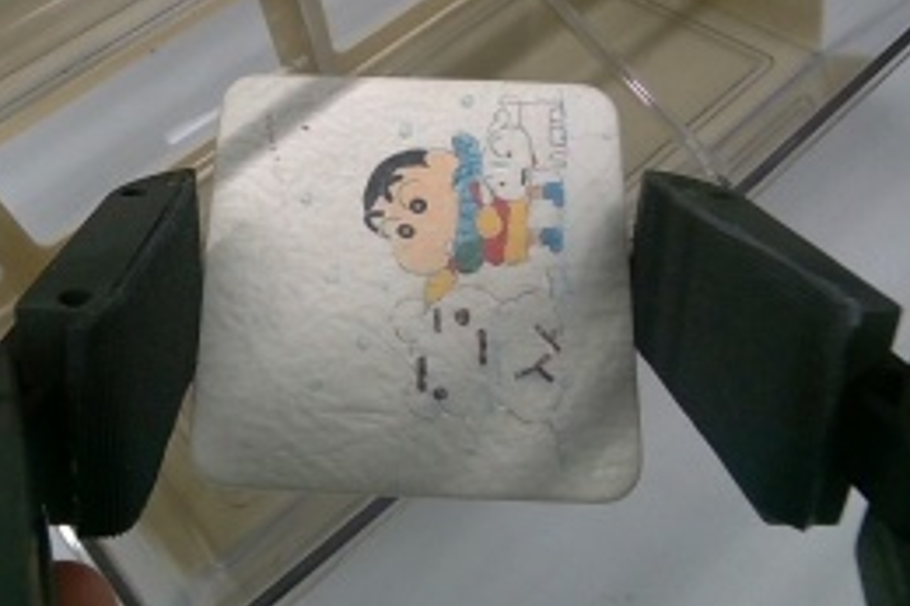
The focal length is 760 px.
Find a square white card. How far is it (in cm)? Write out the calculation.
Pixel: (418, 281)
Edges: (204, 281), (627, 294)
Size in the image = √((627 − 204)² + (294 − 281)²) = 423 px
True size ≈ 5.0 cm
Depth = focal length × true size ÷ size in the image = 760 × 5.0 ÷ 423 = 9.0 cm
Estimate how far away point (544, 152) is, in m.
0.095
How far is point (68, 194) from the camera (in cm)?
28.9
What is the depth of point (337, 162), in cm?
9.5
